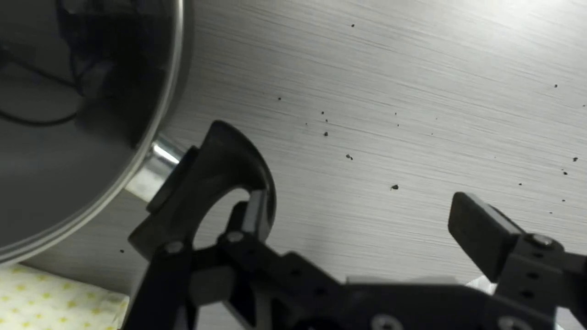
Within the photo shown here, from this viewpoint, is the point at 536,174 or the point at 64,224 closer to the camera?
the point at 64,224

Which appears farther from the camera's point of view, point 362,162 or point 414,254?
point 414,254

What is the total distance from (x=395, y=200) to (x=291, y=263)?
22.6 centimetres

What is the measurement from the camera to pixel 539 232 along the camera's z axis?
0.338m

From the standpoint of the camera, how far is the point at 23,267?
258 mm

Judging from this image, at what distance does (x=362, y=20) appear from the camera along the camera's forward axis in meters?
0.254

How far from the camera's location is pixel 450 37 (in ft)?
0.879

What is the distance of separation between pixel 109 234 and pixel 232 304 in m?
0.202

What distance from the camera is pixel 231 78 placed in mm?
251

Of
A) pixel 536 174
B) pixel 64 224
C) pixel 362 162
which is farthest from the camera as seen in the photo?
pixel 536 174

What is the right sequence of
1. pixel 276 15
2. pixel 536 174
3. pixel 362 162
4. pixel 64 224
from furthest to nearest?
1. pixel 536 174
2. pixel 362 162
3. pixel 276 15
4. pixel 64 224

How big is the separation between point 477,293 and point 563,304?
0.048 metres

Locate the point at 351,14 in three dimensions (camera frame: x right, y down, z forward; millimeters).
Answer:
(43, -114, 252)

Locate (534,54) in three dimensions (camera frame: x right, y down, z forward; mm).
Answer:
(201, -94, 283)

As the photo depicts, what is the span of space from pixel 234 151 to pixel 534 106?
27.9 cm

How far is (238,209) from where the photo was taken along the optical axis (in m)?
0.142

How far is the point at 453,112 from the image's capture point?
287 millimetres

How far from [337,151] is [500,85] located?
0.492ft

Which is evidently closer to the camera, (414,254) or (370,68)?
(370,68)

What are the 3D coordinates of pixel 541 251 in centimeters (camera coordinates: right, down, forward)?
(7.9, 2.8, 10.9)

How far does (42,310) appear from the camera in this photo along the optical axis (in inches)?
10.50

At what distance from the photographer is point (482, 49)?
0.902 feet

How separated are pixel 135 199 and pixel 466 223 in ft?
0.772
